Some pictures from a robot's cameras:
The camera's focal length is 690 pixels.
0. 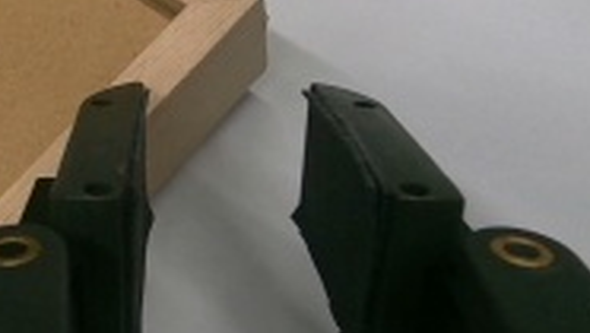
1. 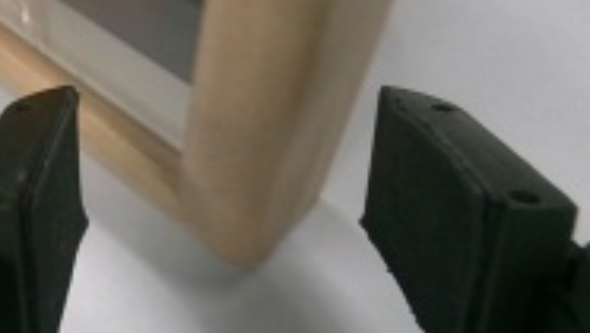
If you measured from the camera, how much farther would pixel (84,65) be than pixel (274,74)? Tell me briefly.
About 1.3 in further away.
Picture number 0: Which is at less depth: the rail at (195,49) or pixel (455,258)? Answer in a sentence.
Pixel (455,258) is the nearer one.
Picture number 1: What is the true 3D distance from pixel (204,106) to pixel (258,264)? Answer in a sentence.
It comes to 2.0 in.
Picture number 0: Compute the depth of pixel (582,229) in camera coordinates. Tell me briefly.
Somewhere near 5.3 in.
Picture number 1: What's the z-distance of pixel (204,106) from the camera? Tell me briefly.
About 3.7 in from the camera.
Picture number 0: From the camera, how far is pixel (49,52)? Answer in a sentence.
I'd estimate 4.5 in.
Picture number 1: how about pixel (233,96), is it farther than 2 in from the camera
yes
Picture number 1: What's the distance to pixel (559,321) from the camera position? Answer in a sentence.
That's 3.0 in.
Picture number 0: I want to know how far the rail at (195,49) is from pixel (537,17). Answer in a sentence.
My estimate is 3.3 in.
